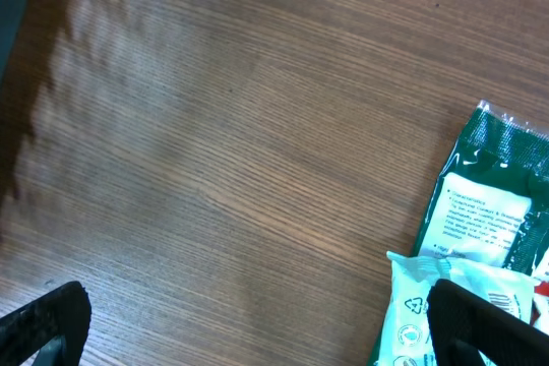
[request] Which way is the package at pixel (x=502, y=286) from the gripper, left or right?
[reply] right
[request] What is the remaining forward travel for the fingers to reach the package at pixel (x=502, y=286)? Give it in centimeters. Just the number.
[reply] 7.0
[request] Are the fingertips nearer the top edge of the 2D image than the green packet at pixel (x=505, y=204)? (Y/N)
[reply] N
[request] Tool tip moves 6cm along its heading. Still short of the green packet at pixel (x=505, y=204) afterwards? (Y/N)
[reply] Y
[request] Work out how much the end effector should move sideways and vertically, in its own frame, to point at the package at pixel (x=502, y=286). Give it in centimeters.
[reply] right by 13.7, then down by 6.1
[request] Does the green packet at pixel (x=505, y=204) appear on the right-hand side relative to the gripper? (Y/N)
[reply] Y
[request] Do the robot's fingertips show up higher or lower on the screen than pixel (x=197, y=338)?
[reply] higher
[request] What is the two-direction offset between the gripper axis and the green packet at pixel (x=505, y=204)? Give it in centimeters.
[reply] right by 15.0, then down by 2.7
